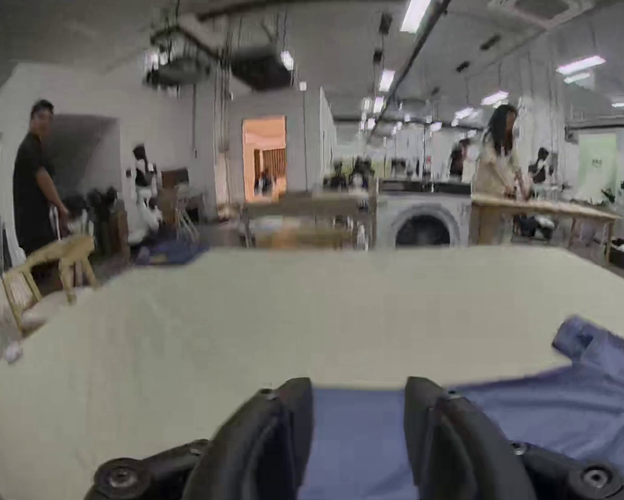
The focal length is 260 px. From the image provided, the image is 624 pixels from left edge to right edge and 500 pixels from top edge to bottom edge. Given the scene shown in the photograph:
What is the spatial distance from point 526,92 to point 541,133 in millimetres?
1171

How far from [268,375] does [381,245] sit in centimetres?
123.9

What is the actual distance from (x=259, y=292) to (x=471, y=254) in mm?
801

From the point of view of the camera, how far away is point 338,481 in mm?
193

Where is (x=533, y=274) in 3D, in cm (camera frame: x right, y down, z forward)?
(73.2, 7.1, 64.5)

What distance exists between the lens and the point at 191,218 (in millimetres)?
5188

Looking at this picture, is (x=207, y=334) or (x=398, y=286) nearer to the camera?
(x=207, y=334)

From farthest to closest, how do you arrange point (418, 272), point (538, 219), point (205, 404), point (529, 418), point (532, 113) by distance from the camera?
point (532, 113) → point (538, 219) → point (418, 272) → point (205, 404) → point (529, 418)

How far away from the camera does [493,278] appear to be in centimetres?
64.8

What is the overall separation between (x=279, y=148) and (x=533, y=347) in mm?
6645

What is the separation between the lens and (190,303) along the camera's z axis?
612 millimetres

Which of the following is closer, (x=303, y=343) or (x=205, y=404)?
(x=205, y=404)

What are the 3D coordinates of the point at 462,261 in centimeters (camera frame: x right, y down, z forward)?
(53.5, 3.7, 81.7)

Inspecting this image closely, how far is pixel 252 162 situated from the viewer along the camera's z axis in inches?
254.99

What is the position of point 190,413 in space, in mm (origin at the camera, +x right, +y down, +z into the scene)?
(-177, 217, 289)

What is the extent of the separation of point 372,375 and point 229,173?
675.8 centimetres

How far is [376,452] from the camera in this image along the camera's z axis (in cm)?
22.1

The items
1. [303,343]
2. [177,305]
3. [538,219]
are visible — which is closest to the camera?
[303,343]

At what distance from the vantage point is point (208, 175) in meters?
5.666

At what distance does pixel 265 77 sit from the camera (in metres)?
4.862

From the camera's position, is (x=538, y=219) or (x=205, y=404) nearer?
(x=205, y=404)

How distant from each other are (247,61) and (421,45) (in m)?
3.452

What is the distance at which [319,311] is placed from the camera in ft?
1.826
